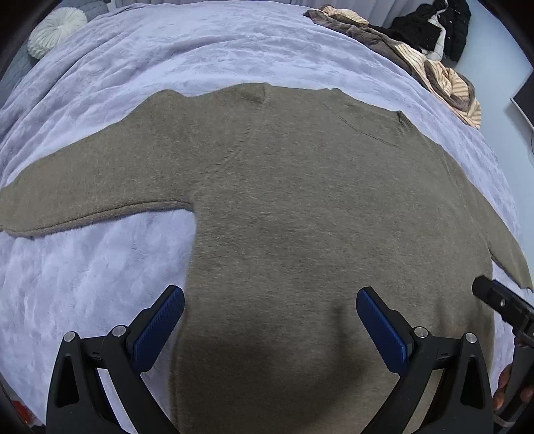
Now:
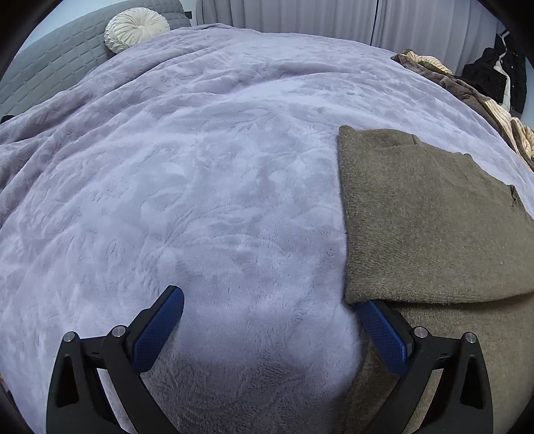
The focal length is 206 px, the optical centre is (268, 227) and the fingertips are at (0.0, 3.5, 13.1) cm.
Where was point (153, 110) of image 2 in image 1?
[71, 113]
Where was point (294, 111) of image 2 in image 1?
[165, 90]
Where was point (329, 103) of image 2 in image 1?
[199, 74]
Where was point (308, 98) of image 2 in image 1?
[183, 73]
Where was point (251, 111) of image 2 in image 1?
[135, 98]
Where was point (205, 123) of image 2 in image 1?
[106, 115]
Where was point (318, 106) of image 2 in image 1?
[185, 80]
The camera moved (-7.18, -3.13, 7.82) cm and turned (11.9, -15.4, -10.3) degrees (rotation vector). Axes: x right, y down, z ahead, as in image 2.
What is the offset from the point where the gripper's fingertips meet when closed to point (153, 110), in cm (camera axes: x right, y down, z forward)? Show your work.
Same point in image 1: (71, 113)
Lens distortion: too large to triangulate
Depth ≈ 21.5 cm
Right of the camera ≈ -15.7 cm
Down from the camera ≈ -16.0 cm
Offset = (right, down, depth) - fingertips = (-15.7, -16.0, 21.5) - (0.0, 3.5, 13.1) = (-15.7, -19.5, 8.4) cm
If I closed now, would that point be between the fingertips? no
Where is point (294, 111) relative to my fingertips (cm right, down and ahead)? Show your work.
Same point in image 1: (165, 90)
Lens distortion: too large to triangulate
Depth ≈ 19.3 cm
Right of the camera ≈ 2.7 cm
Down from the camera ≈ -12.4 cm
Offset = (right, down, depth) - fingertips = (2.7, -12.4, 19.3) - (0.0, 3.5, 13.1) = (2.7, -15.9, 6.2) cm
If I closed now, would that point be between the fingertips? no
